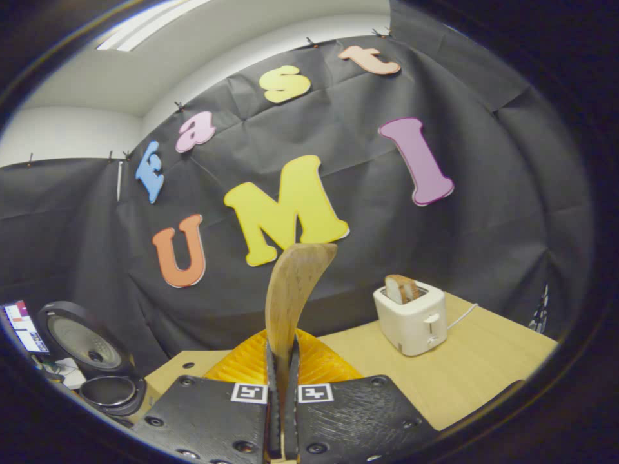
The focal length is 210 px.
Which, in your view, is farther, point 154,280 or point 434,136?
point 154,280

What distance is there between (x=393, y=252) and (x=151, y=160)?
3.693 feet

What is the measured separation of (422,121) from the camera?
53.4 cm

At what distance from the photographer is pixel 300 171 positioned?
0.623m

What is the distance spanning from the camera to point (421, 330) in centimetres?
35.4

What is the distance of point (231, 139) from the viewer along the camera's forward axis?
0.673 metres

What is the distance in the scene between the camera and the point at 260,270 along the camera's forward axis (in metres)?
0.652

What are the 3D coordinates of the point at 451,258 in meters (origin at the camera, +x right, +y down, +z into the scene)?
(0.465, 0.082, 0.574)

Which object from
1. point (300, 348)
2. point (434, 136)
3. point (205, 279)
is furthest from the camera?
point (205, 279)

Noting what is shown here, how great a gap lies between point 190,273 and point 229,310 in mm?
224

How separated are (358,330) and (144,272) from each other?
96.4 centimetres

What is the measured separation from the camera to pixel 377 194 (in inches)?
23.04

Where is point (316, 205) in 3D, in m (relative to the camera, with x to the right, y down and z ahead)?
(0.021, -0.090, 0.618)

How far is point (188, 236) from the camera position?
2.324 ft

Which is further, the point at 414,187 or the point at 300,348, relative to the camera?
the point at 414,187

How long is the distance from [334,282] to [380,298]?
148mm

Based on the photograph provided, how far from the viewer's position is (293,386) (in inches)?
2.55

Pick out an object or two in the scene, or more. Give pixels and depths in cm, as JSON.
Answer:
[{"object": "toaster", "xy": [411, 316], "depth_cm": 37.2}]
